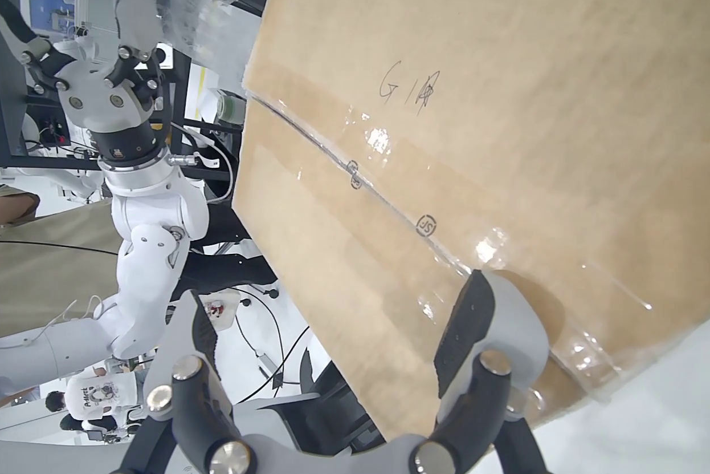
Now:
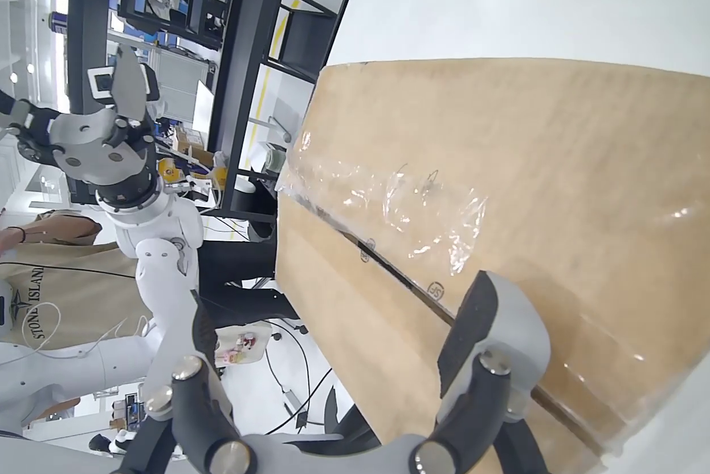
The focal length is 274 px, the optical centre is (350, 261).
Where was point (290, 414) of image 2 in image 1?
[266, 378]
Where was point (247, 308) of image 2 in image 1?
[211, 277]
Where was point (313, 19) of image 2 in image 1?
out of view
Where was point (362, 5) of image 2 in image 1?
out of view
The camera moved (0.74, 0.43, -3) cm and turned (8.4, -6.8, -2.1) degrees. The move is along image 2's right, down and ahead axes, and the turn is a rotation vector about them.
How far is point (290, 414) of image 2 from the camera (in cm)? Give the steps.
Match in image 1: (266, 378)
Lens distortion: small
Without the rotation = (266, 378) rotated by (-8.4, 6.8, 2.1) degrees = (290, 422)
Parallax in y = 422 − 414 = 8 px, too small to triangulate
Depth by eye ≈ 155.7 cm
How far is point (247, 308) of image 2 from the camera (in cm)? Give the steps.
Match in image 1: (211, 277)
Lens distortion: small
Without the rotation = (211, 277) rotated by (-8.4, 6.8, 2.1) degrees = (247, 312)
Parallax in y = 312 − 308 = 4 px, too small to triangulate
Depth by eye ≈ 95.5 cm
